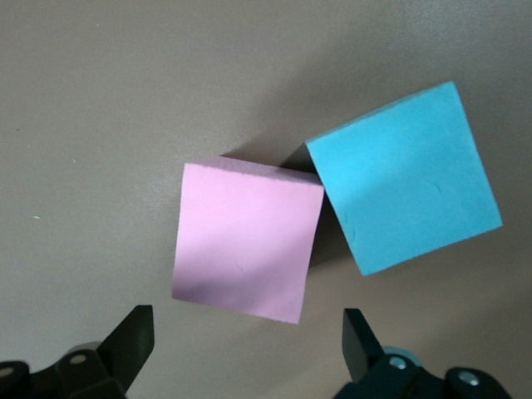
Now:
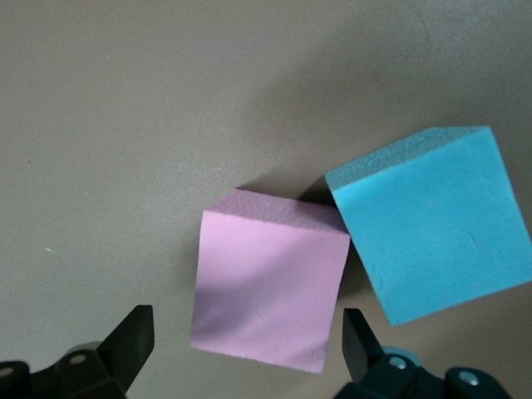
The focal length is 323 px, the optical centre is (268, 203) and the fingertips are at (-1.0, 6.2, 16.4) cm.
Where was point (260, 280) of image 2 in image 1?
[239, 232]
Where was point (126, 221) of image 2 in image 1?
[114, 188]
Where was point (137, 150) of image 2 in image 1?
[125, 118]
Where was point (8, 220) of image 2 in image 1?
out of view
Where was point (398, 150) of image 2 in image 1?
[373, 113]
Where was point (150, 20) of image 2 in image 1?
out of view
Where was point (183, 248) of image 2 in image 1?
[169, 214]
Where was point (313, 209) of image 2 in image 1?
[293, 172]
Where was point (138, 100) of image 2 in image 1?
[126, 69]
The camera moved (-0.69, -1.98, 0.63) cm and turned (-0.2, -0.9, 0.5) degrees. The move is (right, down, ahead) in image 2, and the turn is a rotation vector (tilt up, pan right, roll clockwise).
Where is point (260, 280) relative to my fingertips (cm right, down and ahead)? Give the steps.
Same point in image 1: (239, 232)
Lens distortion: small
With the camera's turn undone = (239, 232) rotated by (0.2, 0.9, -0.5) degrees = (244, 231)
Shift in y = 231 - 280 = -49 px
Pixels from centre = 231 - 203 = 28 px
Depth = (focal length * move down - pixels from centre * move ahead) / shift = (323 * (-1.98) - 28 * 0.63) / (-49) = (-639.54 - 17.64) / (-49) = -657.18 / (-49) = 13.4 cm
Right of the camera = (x - centre x) * depth / focal length = (260 - 268) * 13.4 / 323 = -0.3 cm
Down from the camera = (y - centre y) * depth / focal length = (280 - 203) * 13.4 / 323 = 3.2 cm
From the fingertips = (right, down, depth) - fingertips = (-0.3, 3.2, 13.4) - (-1.0, 6.2, 16.4) = (0.7, -3.0, -3.0) cm
Between the fingers? no
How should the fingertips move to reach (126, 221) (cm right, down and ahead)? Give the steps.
Same point in image 1: (114, 188)
Lens distortion: small
With the camera's turn undone = (114, 188) rotated by (0.2, 0.9, -0.5) degrees = (120, 188)
Shift in y = 188 - 221 = -33 px
Pixels from centre = 188 - 203 = -15 px
Depth = (focal length * move down - pixels from centre * move ahead) / shift = (323 * (-1.98) - (-15) * 0.63) / (-33) = (-639.54 - (-9.45)) / (-33) = -630.09 / (-33) = 19.1 cm
Right of the camera = (x - centre x) * depth / focal length = (126 - 268) * 19.1 / 323 = -8.4 cm
Down from the camera = (y - centre y) * depth / focal length = (221 - 203) * 19.1 / 323 = 1.1 cm
From the fingertips = (right, down, depth) - fingertips = (-8.4, 1.1, 19.1) - (-1.0, 6.2, 16.4) = (-7.4, -5.1, 2.7) cm
Between the fingers? no
